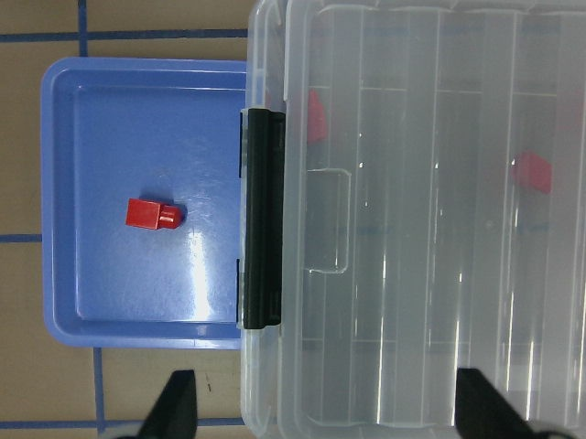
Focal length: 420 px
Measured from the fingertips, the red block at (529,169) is 275 mm away.
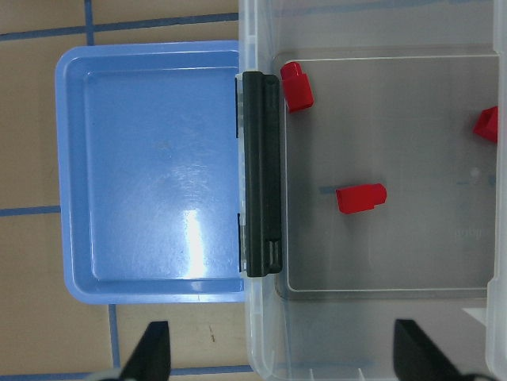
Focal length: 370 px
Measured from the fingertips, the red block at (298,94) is 346 mm away.
